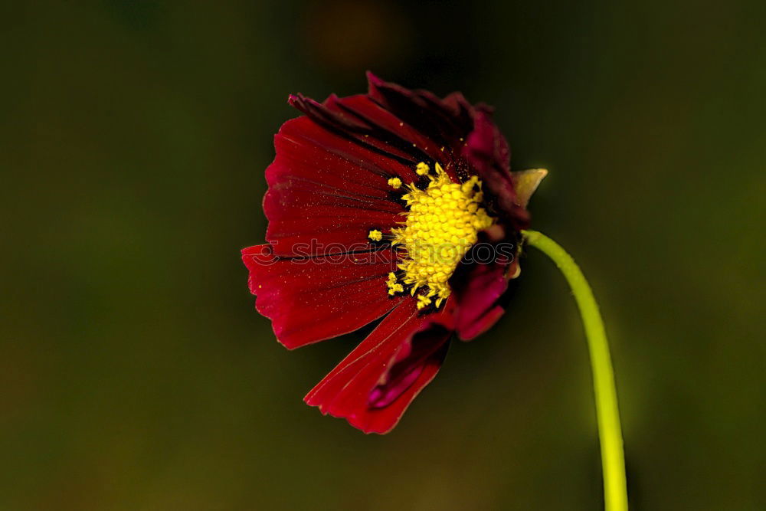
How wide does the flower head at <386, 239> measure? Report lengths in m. 0.038
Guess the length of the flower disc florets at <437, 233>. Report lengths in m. 0.014
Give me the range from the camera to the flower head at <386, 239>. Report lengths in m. 0.118
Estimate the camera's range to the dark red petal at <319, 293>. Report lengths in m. 0.114
